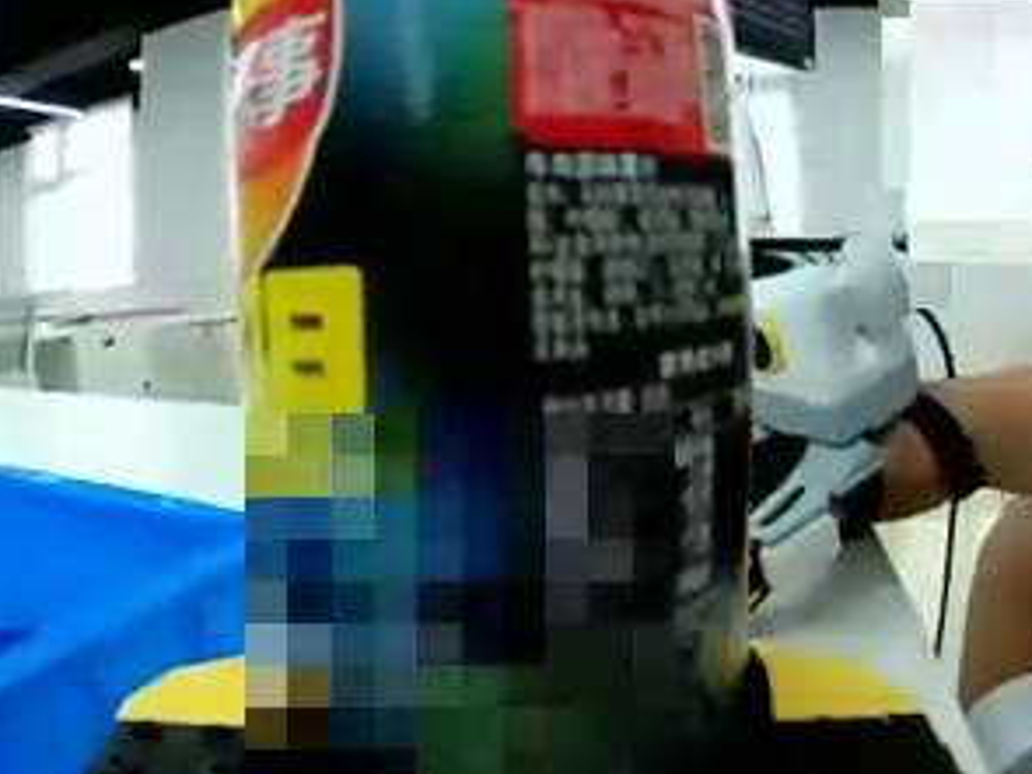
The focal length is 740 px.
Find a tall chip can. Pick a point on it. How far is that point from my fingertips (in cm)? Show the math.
Where the fingertips would meet: pixel (504, 590), depth ≈ 12.4 cm
Tall chip can: pixel (484, 197), depth ≈ 6.6 cm
Ahead = object depth − fingertip depth = 6.6 − 12.4 = -5.8 cm
Right of the fingertips ≈ -0.1 cm
Down from the fingertips ≈ -6.0 cm
Total distance = √(ahead² + right² + down²) = √((-5.8)² + (-0.1)² + (-6.0)²) = 8.3 cm
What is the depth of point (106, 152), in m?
4.843
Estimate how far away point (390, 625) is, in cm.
6.7
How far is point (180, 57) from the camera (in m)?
4.108
